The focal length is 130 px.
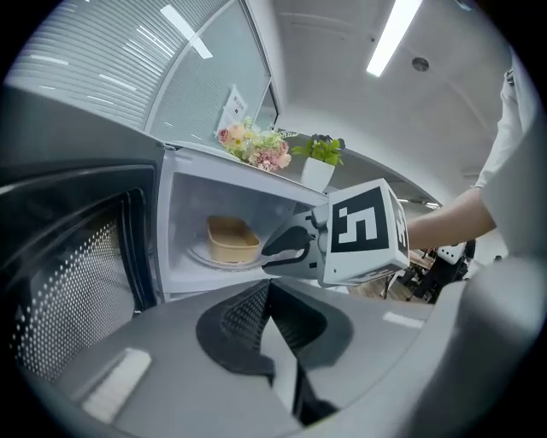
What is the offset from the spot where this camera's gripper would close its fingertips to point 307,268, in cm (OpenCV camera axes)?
(3.7, 1.2, 4.6)

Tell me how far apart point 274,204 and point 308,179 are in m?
0.15

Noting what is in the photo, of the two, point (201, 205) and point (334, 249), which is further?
point (201, 205)

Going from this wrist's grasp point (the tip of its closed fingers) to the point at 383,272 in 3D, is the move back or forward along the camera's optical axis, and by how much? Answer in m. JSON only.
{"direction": "back", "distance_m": 0.024}

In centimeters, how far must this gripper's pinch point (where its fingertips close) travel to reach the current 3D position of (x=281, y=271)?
7.4

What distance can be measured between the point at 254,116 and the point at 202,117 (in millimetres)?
865

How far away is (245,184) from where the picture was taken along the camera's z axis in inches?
7.09

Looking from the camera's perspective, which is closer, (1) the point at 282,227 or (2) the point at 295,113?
(1) the point at 282,227

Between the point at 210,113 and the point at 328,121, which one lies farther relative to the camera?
the point at 328,121

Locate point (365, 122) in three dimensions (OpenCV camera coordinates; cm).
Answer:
(182.6, -185.3, 185.1)

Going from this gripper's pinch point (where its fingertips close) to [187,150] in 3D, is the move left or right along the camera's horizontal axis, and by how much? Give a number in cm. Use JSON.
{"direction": "left", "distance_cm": 10.6}

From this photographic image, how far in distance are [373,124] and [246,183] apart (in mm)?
3169

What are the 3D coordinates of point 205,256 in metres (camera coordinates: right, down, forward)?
(-0.145, 0.085, 0.259)

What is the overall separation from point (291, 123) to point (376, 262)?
2.83 m

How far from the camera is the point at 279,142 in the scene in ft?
0.92

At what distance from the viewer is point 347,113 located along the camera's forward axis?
1.90 metres

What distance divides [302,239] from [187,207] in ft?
1.20

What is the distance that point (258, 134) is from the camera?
258mm

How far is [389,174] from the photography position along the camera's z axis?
7.090 feet

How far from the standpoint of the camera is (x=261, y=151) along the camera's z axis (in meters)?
0.27

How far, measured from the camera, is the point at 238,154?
0.861 feet

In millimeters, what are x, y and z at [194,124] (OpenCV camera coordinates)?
(-491, -591, 640)

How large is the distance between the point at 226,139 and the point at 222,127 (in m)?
0.94

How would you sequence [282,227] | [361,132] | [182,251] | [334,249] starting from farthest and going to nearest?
[361,132], [182,251], [282,227], [334,249]

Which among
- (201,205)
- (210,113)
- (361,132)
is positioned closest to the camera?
(201,205)

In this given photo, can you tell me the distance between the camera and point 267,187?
0.20 m

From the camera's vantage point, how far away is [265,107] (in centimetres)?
153.4
